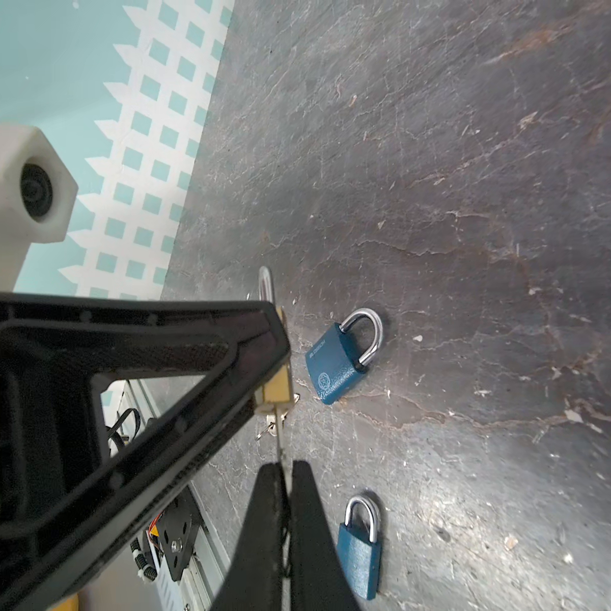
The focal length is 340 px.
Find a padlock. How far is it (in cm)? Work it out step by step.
Pixel: (334, 361)
Endpoints: (324, 334), (365, 372)
Size in pixels = sqrt((365 - 324)^2 + (372 - 334)^2) = 56 px
True size: about 3.5 cm
Depth = focal length * true size / size in pixels = 340 * 3.5 / 56 = 21.2 cm
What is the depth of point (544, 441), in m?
0.136
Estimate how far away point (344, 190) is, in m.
0.261
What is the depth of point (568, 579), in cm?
12.3
